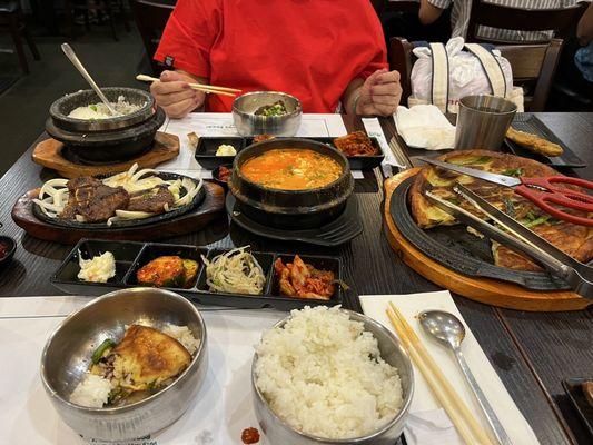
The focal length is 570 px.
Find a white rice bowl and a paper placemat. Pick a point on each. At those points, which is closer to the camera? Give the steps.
White rice bowl: at (327, 375), depth ≈ 48.8 cm
Paper placemat: at (228, 128), depth ≈ 96.2 cm
Depths: 48.8 < 96.2
Closer to the camera: white rice bowl
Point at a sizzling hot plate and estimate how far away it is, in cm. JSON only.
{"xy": [461, 248], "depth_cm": 66.5}
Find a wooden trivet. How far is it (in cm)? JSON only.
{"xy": [124, 233], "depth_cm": 66.2}
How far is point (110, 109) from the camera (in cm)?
84.2
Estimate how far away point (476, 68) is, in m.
1.104
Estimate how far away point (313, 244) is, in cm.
65.1
